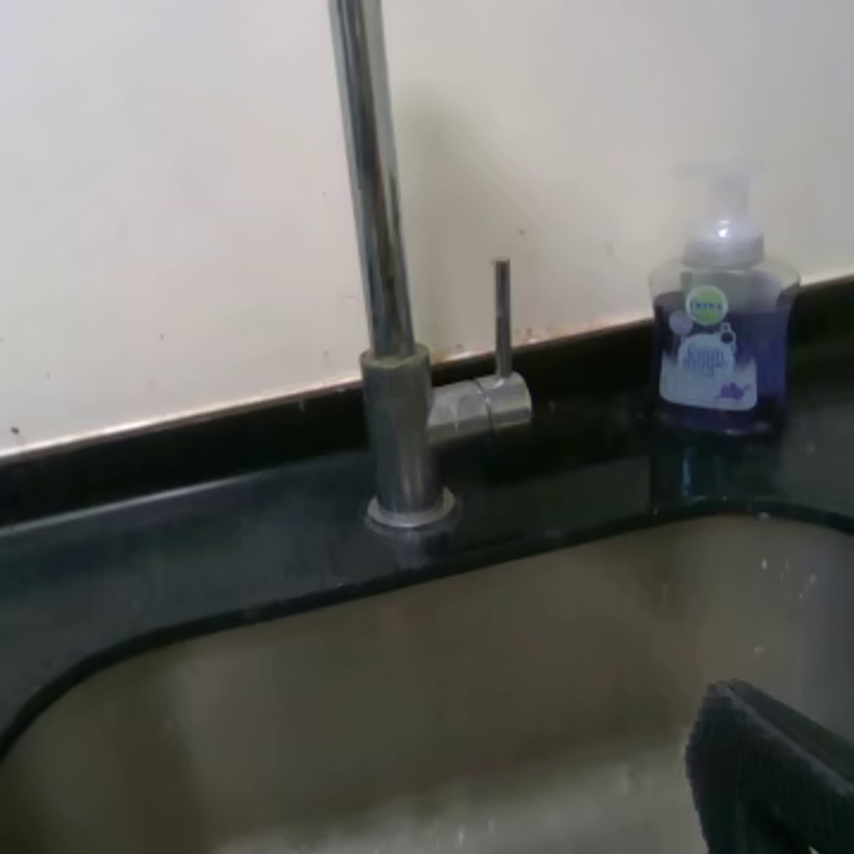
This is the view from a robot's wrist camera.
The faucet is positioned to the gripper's right.
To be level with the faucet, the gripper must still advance 12.2 inches.
